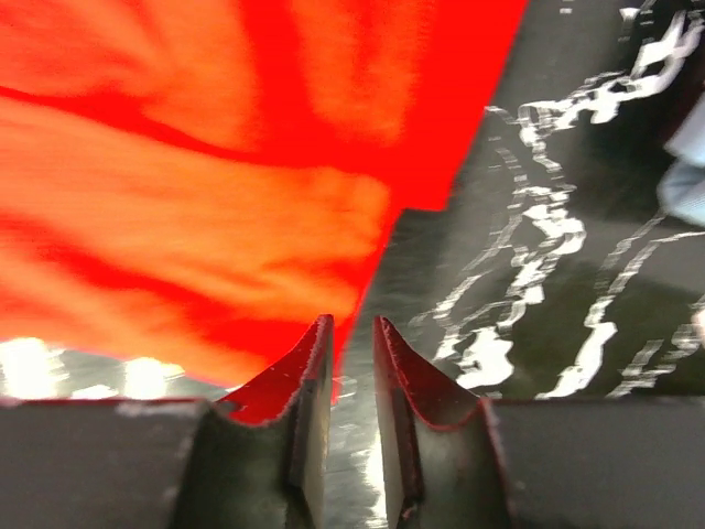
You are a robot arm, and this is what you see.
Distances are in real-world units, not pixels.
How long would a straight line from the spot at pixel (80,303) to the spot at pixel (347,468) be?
The distance from the spot at pixel (80,303) to the spot at pixel (347,468) is 17.7 cm.
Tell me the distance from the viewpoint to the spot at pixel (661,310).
The spot at pixel (661,310) appears at a camera distance of 21.2 cm.
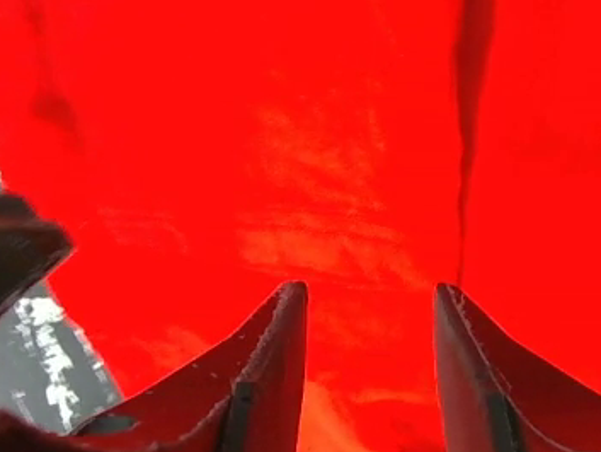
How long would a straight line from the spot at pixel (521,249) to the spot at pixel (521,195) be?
The distance from the spot at pixel (521,249) to the spot at pixel (521,195) is 1.6 cm.
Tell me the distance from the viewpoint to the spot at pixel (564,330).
The spot at pixel (564,330) appears at a camera distance of 17.6 cm.
